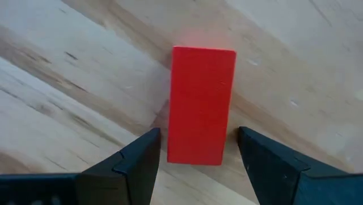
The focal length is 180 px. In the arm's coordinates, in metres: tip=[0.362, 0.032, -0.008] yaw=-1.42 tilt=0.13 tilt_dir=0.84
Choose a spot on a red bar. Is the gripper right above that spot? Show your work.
Red bar: pixel (202, 105)
Where the gripper would land: (203, 134)
Error right in the image ≈ -0.001 m
Error up in the image ≈ 0.021 m
Image right, in the arm's axes = (cos(yaw), sin(yaw)) = (cos(-1.42), sin(-1.42)) = (0.150, -0.989)
Image up, in the arm's axes = (-sin(yaw), cos(yaw)) = (0.989, 0.150)
Move = error right * image right + error up * image up = -0.001 * (0.150, -0.989) + 0.021 * (0.989, 0.150) = (0.021, 0.004) m
Target = tip + move = (0.362, 0.032) + (0.021, 0.004) = (0.383, 0.036) m
Distance to move = sqrt(0.021^2 + 0.004^2) = 0.021 m
Lined up (within 0.02 m)? 0.021 >= 0.02, so no
